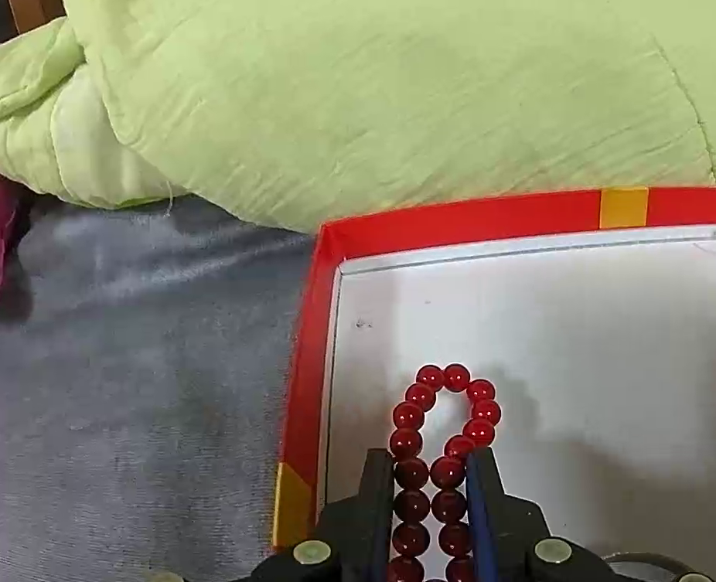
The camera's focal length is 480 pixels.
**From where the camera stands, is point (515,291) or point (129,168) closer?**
point (515,291)

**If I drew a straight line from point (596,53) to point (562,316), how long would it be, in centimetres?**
11.6 cm

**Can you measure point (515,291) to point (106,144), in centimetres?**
21.7 cm

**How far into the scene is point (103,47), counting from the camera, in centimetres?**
18.7 cm

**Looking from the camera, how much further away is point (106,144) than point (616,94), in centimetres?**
4.6 cm

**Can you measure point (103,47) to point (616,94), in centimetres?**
23.8 cm

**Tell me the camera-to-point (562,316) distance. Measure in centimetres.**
17.8 cm

